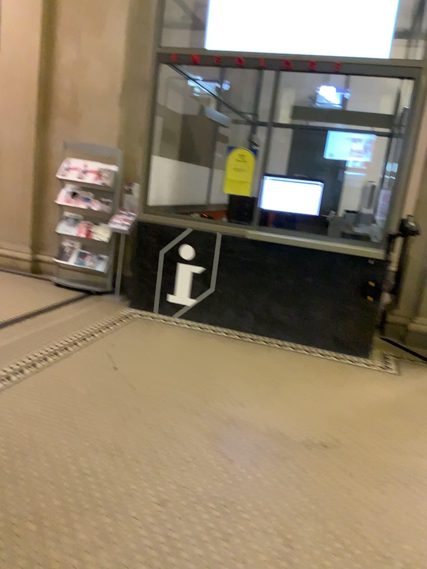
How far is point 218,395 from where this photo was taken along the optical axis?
3160mm

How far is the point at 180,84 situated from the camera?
4.42 meters

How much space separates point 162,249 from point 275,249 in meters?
1.15

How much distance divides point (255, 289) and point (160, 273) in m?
1.00

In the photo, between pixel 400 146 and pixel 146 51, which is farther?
pixel 146 51

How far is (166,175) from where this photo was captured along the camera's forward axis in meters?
4.97

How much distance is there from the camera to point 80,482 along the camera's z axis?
2.12 meters

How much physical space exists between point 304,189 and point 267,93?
950 mm

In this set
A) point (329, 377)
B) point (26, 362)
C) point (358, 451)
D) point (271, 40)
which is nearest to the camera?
point (358, 451)

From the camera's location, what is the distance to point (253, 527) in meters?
1.97

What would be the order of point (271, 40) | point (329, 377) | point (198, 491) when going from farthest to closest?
point (271, 40)
point (329, 377)
point (198, 491)

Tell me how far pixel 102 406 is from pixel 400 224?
2.85 metres

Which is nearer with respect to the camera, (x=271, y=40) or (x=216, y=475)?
(x=216, y=475)

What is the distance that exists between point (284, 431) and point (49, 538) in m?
1.46

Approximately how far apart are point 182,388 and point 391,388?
5.45 feet

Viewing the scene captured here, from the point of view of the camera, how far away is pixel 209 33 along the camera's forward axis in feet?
15.3

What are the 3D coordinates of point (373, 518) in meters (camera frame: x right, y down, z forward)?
(0.73, 1.08, 2.12)

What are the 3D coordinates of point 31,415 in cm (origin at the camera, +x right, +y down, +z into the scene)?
(-101, 76, 262)

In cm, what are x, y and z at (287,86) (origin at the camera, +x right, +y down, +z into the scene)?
(68, -176, 433)

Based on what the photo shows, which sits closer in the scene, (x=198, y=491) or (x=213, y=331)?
(x=198, y=491)

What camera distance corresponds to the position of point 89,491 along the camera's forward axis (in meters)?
2.06

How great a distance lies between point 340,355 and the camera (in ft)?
13.9

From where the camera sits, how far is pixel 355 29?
423cm
